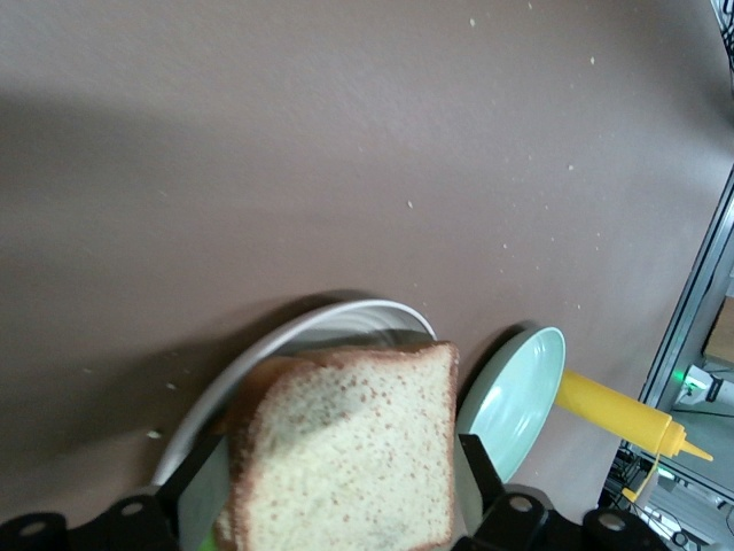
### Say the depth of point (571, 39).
Somewhere near 34.3 cm.

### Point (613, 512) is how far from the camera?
About 10.1 cm from the camera.

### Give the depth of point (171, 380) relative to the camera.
Close to 19.1 cm.

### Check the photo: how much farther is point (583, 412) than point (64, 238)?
Close to 41.5 cm.

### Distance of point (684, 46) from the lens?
About 54.5 cm from the camera.

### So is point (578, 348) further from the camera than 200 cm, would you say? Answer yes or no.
no

